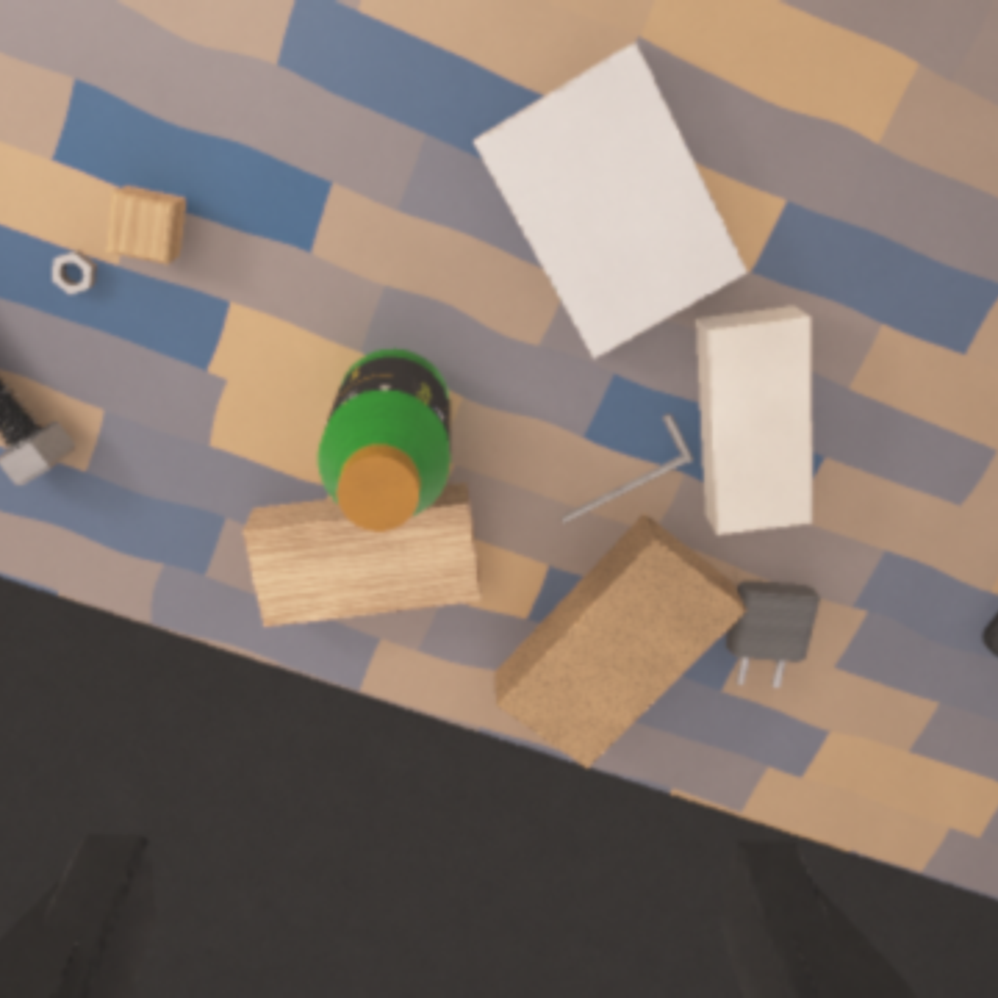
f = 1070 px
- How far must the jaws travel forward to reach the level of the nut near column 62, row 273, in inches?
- Approximately 15.1 in.
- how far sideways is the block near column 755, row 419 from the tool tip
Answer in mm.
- 136 mm right to line up with the block near column 755, row 419.
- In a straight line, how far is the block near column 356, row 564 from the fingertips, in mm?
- Around 387 mm, I'd say.
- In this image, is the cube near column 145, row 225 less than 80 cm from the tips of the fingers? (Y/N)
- Y.
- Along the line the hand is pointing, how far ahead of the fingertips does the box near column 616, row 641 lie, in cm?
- That'd be 35.6 cm.
